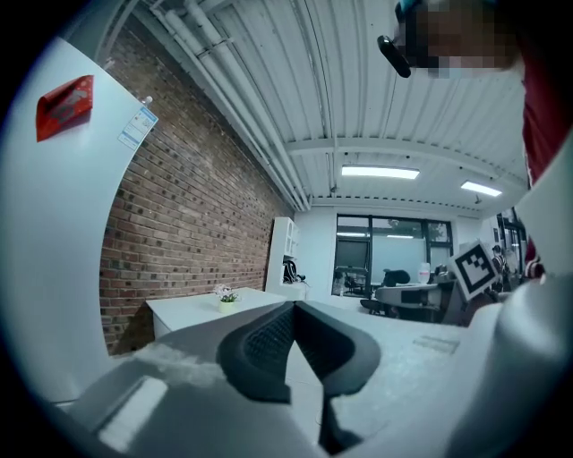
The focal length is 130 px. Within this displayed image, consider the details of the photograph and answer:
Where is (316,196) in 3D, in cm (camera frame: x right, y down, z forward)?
(69.4, -87.2, 330.2)

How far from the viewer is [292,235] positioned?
248.1 cm

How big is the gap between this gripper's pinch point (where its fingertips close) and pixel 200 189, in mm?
1256

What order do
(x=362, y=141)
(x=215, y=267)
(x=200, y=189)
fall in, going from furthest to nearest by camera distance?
(x=362, y=141), (x=215, y=267), (x=200, y=189)

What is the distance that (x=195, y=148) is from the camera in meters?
0.899

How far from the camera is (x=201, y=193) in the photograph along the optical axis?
103.1 cm

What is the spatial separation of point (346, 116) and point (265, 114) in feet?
3.164

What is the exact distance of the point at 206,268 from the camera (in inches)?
43.48

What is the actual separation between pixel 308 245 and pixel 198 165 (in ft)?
8.818

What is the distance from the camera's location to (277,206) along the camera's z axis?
8.318 feet

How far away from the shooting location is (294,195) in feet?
8.615

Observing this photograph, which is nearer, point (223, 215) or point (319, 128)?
point (223, 215)

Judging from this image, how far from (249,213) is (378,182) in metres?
2.473

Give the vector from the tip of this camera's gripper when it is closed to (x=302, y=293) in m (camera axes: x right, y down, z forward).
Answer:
(0.197, 0.918, 1.857)

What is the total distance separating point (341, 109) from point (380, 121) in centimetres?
52.1

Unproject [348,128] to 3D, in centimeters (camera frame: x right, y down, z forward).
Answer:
(77.1, -132.7, 141.5)

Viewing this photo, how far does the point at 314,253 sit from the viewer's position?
10.087 feet

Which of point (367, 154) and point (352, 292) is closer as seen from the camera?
point (367, 154)

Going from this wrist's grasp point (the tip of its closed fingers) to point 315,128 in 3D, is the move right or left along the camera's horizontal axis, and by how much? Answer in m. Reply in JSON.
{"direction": "right", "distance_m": 0.347}

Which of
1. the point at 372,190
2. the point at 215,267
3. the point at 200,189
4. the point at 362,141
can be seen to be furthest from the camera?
the point at 372,190

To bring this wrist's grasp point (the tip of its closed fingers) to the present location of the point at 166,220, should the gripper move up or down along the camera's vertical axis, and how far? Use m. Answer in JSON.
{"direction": "up", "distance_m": 0.127}

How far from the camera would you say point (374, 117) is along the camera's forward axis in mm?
1175

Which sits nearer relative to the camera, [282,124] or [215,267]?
[215,267]

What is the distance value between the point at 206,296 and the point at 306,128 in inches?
88.86

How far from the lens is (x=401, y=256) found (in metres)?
2.707

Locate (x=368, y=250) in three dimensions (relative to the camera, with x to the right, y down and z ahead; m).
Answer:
(1.922, 0.484, 2.983)

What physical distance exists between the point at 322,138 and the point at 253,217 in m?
1.494
